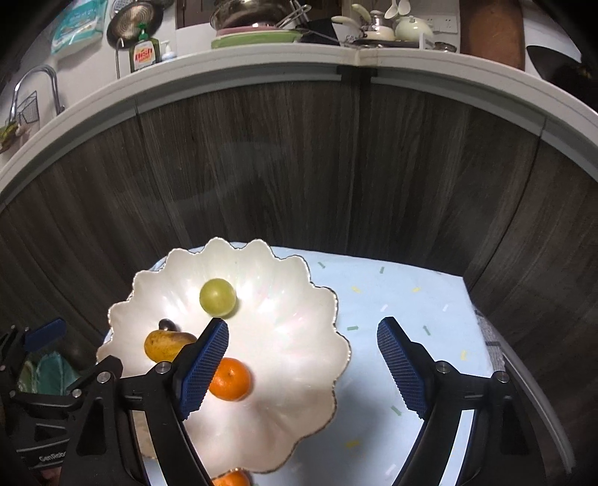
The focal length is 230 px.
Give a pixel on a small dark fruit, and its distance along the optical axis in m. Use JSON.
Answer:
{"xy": [168, 324], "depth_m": 0.247}

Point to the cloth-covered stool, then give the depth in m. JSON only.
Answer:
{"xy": [411, 298], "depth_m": 0.299}

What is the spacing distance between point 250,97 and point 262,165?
5.68 inches

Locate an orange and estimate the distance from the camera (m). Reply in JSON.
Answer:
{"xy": [232, 380], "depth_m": 0.194}

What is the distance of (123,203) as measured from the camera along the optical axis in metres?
0.335

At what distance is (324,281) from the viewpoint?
0.332 m

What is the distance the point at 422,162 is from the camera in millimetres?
342

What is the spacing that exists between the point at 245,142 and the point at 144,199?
0.732 ft

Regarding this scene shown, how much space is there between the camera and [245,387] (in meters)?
0.199

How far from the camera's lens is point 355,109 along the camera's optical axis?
42.6cm

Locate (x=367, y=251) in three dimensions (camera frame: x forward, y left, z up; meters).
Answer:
(0.616, -0.183, 0.020)

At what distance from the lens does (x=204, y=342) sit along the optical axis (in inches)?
3.44

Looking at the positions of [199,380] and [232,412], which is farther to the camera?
[232,412]

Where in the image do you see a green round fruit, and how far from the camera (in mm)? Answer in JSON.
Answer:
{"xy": [217, 297], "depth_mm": 259}

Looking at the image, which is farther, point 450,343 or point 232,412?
point 450,343

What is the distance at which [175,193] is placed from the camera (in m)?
0.383

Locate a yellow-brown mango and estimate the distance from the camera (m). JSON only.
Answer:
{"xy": [164, 344], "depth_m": 0.206}

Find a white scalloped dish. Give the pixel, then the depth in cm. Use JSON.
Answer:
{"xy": [299, 298], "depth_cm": 26.7}

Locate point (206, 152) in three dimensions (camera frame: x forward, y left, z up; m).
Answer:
(0.364, 0.174, 0.193)

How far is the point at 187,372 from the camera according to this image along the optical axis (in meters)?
0.070

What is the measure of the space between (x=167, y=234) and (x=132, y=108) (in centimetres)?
27.1

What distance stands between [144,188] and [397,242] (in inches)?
21.21

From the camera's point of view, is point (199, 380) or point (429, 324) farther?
point (429, 324)
